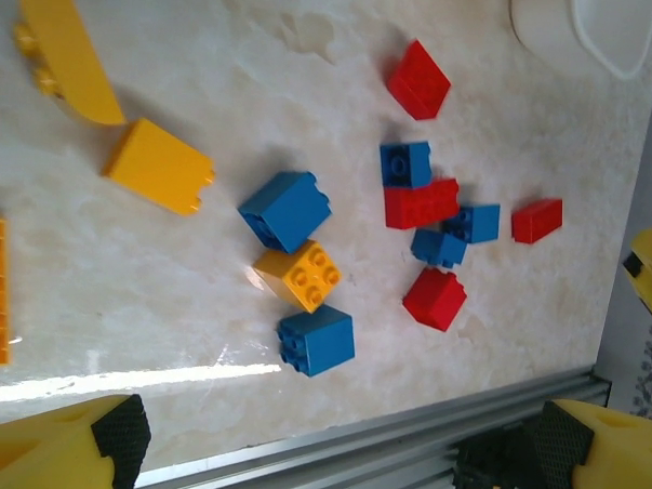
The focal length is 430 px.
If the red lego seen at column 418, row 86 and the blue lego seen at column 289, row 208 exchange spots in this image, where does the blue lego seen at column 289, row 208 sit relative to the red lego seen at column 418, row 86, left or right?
Right

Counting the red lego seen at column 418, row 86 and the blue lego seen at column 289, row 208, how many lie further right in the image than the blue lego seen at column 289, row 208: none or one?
One

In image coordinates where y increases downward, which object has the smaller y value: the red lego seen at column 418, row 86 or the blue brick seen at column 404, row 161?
The red lego

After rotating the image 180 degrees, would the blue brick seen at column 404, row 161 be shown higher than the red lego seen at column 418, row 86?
Yes

